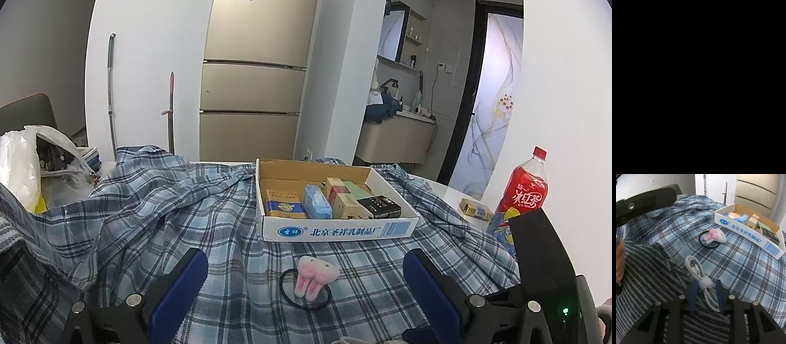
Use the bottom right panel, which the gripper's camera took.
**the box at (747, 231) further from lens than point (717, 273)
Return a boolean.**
True

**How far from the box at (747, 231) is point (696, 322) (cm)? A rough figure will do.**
The estimated distance from the box at (747, 231) to point (696, 322) is 23 centimeters.

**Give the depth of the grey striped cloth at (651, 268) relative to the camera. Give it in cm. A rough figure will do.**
The picture puts the grey striped cloth at (651, 268) at a depth of 12 centimeters.

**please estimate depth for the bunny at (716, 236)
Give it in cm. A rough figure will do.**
The depth of the bunny at (716, 236) is 17 centimeters.

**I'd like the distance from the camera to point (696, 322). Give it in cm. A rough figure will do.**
From the viewpoint of this photo, point (696, 322) is 8 centimeters away.

